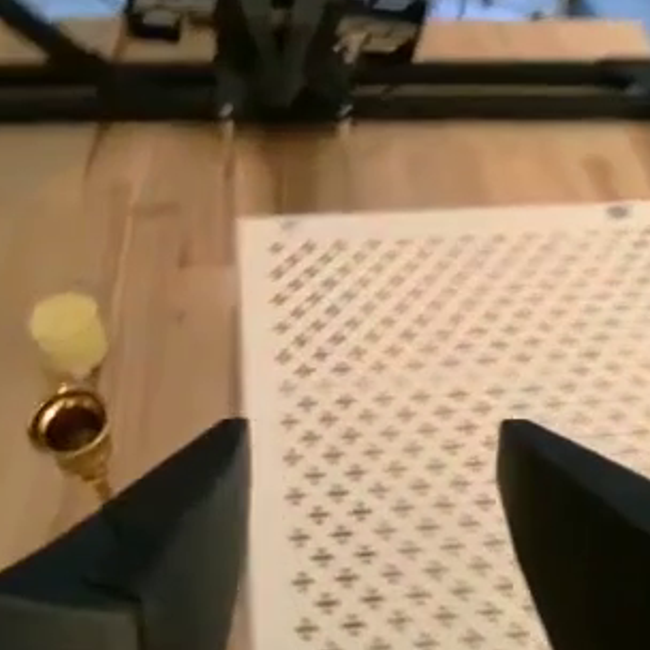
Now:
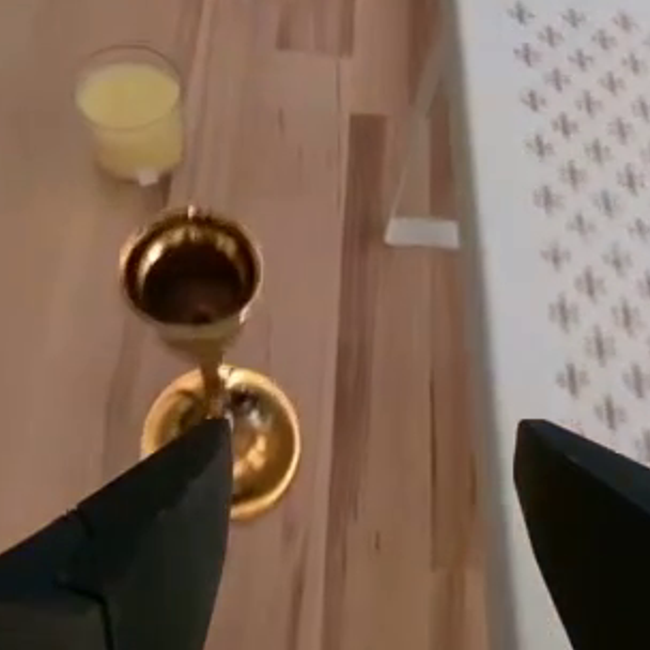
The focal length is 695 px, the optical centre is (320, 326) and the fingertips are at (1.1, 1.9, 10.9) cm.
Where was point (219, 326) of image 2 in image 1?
[86, 447]
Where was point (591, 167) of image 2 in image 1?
[313, 334]
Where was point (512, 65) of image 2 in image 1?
[267, 280]
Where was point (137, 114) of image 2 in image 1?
[70, 328]
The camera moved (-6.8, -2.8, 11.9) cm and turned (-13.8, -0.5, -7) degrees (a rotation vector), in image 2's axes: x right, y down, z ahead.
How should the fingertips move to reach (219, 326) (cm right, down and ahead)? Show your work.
Match in image 1: (86, 447)
Lens distortion: small
Corrected for the turn = (86, 447) rotated by (13.8, 0.5, 7) degrees = (92, 250)
Shift in x = 92 - 219 = -127 px
Pixels from centre = 92 - 320 = -228 px
Depth = (focal length · move right - pixels from centre · move ahead) / shift = (695 · (-6.8) - (-228) · 11.9) / (-127) = (-4726 - (-2713.2)) / (-127) = -2012.8 / (-127) = 15.8 cm
Right of the camera = (x - centre x) · depth / focal length = (219 - 320) · 15.8 / 695 = -2.3 cm
Down from the camera = (y - centre y) · depth / focal length = (326 - 326) · 15.8 / 695 = 0.0 cm
Offset = (right, down, depth) - fingertips = (-2.3, 0.0, 15.8) - (1.1, 1.9, 10.9) = (-3.4, -1.9, 4.9) cm
Between the fingers? no
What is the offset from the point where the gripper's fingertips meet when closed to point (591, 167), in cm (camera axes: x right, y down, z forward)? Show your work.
Match in image 1: (313, 334)
Lens distortion: small
Corrected for the turn = (313, 334) rotated by (13.8, 0.5, 7) degrees = (328, 164)
Shift in x = 328 - 591 = -263 px
Pixels from centre = 328 - 320 = 8 px
Depth = (focal length · move right - pixels from centre · move ahead) / shift = (695 · (-6.8) - 8 · 11.9) / (-263) = (-4726 - 95.2) / (-263) = -4821.2 / (-263) = 18.3 cm
Right of the camera = (x - centre x) · depth / focal length = (591 - 320) · 18.3 / 695 = 7.1 cm
Down from the camera = (y - centre y) · depth / focal length = (167 - 326) · 18.3 / 695 = -4.2 cm
Offset = (right, down, depth) - fingertips = (7.1, -4.2, 18.3) - (1.1, 1.9, 10.9) = (6.0, -6.1, 7.4) cm
Between the fingers? no
